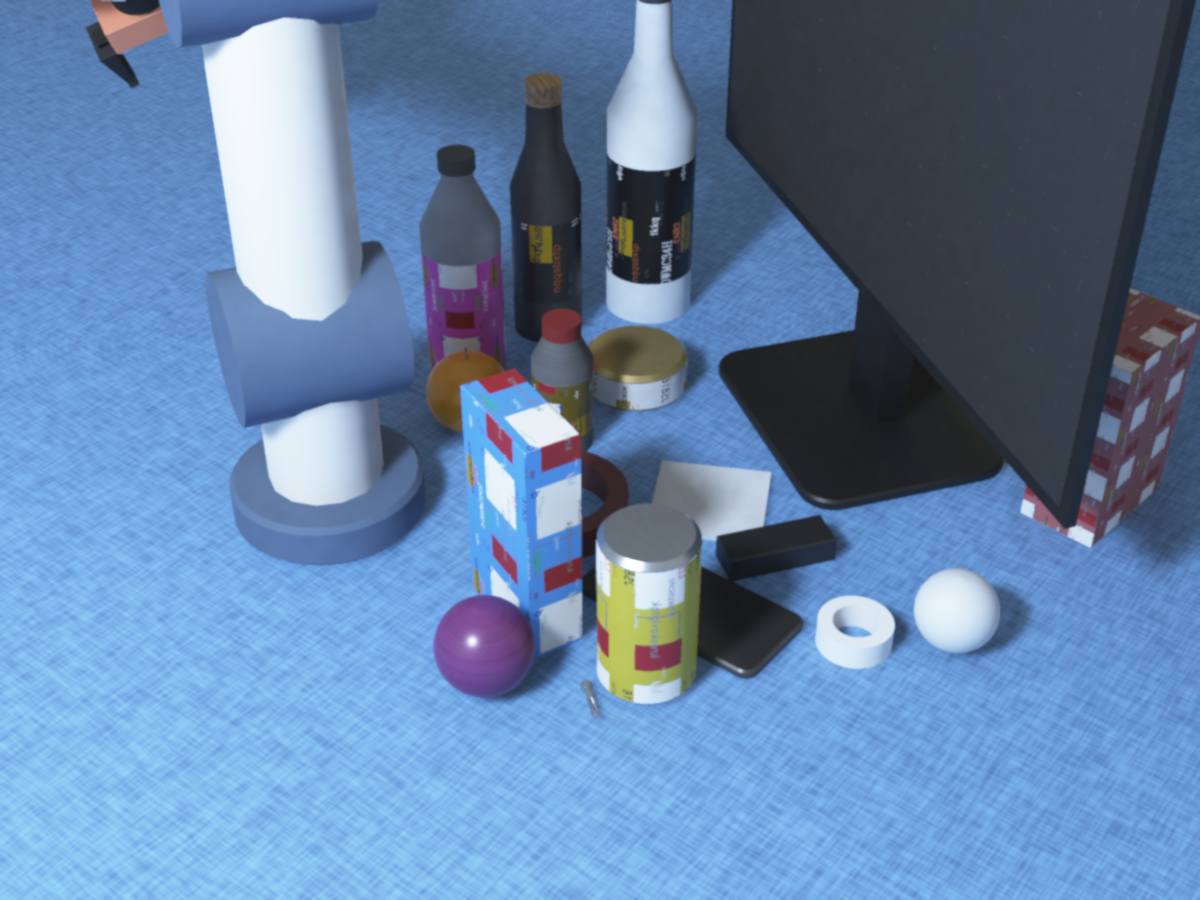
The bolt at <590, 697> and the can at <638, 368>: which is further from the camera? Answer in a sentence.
Of the bolt at <590, 697> and the can at <638, 368>, the one farther from the camera is the can.
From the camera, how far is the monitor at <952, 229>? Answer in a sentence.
In camera coordinates, the monitor at <952, 229> has a depth of 108.5 cm.
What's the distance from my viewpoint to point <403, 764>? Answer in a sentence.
In this image, the depth of point <403, 764> is roughly 100.9 cm.
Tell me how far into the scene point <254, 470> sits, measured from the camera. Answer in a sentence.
The range from the camera to point <254, 470> is 119.7 cm.
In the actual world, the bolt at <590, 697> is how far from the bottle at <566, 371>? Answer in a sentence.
Taking depth into account, the bolt at <590, 697> and the bottle at <566, 371> are 28.1 cm apart.
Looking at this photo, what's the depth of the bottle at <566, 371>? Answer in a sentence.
In camera coordinates, the bottle at <566, 371> has a depth of 122.0 cm.
